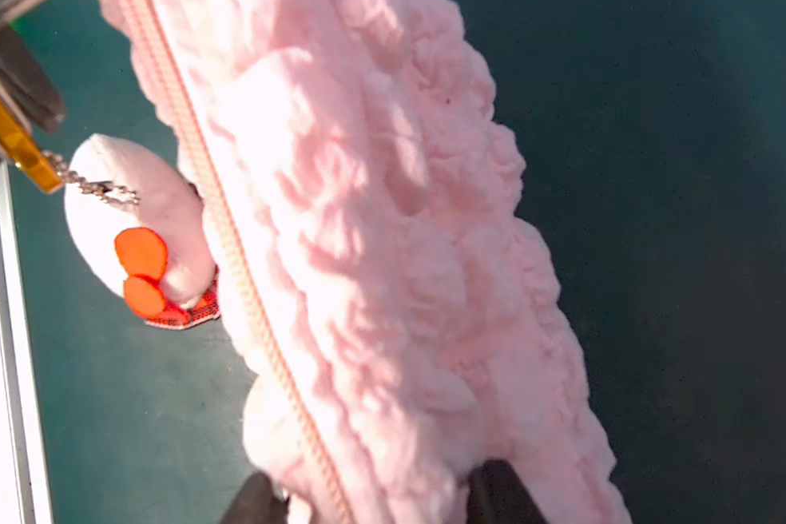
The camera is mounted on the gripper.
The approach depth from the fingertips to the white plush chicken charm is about 119 millimetres.
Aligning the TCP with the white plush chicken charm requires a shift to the left.
